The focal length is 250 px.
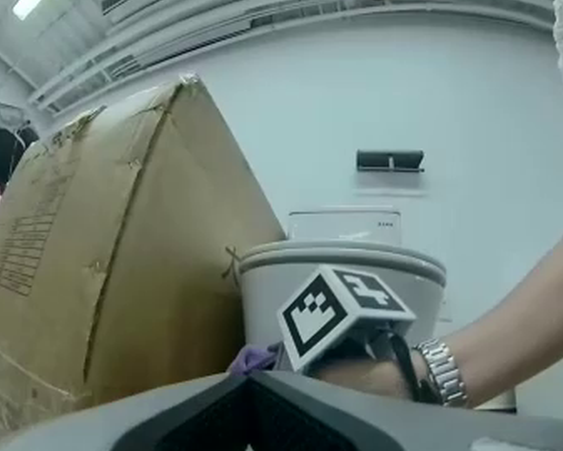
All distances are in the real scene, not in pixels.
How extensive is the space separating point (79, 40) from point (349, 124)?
3.23 m

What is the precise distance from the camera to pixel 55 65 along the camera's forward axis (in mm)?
2258

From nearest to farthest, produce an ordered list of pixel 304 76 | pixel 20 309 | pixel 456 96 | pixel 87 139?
pixel 20 309 < pixel 87 139 < pixel 456 96 < pixel 304 76

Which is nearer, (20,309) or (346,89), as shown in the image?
(20,309)

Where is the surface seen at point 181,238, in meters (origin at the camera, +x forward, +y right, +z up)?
(0.327, -0.137, -0.016)

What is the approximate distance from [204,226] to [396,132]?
1.20m

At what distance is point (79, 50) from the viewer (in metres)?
2.16

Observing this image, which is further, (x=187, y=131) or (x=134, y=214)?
(x=187, y=131)

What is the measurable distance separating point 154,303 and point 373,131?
4.303 ft

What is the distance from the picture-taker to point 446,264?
3.020 ft

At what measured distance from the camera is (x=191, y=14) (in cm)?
180.9

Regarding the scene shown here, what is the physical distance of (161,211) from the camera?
0.947 ft

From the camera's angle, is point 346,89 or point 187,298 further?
point 346,89

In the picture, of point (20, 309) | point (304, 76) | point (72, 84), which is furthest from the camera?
point (72, 84)

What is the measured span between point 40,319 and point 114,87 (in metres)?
3.23

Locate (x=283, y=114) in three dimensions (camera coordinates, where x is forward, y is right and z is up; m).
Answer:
(1.462, 0.021, 0.663)

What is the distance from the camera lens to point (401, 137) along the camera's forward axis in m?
1.21

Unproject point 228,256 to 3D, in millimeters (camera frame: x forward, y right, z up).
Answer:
(468, -101, -58)

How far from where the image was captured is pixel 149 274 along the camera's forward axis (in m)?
0.26

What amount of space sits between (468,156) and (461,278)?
1.972 feet

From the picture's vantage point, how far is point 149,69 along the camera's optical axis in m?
2.17

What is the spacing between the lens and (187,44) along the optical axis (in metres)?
2.07

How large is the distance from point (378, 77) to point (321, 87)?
0.35 m
